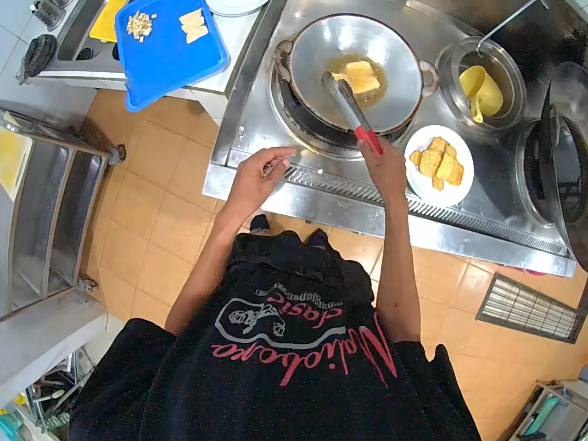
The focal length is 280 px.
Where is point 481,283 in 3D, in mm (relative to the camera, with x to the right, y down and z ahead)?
(1184, 421, 1485)

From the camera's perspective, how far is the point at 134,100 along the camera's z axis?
668 mm

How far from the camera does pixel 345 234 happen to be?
54.32 inches

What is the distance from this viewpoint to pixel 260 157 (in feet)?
1.47

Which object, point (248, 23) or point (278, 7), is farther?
point (248, 23)

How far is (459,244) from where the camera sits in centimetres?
67.7

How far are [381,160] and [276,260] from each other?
0.25 meters

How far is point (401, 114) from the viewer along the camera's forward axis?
60.6 cm

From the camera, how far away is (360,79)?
64.2 cm

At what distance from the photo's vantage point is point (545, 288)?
145.7cm

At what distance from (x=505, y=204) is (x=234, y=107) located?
0.87 meters

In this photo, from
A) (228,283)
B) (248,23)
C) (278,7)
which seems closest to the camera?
(228,283)

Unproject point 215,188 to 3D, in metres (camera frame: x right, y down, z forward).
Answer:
(-0.184, -0.072, 0.638)

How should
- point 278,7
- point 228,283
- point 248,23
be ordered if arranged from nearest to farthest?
point 228,283 → point 278,7 → point 248,23

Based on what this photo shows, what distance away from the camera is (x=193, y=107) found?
4.533 ft

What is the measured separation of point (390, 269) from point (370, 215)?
0.819 ft

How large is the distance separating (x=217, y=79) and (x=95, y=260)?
1362 mm

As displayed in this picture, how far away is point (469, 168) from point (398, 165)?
39.1 centimetres

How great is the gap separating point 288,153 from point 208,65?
443 mm

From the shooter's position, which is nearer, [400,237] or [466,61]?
[400,237]

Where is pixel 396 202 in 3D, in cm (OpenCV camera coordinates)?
(16.4, -2.9, 43.5)

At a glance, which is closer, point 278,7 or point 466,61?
point 278,7

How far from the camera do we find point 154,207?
4.545ft
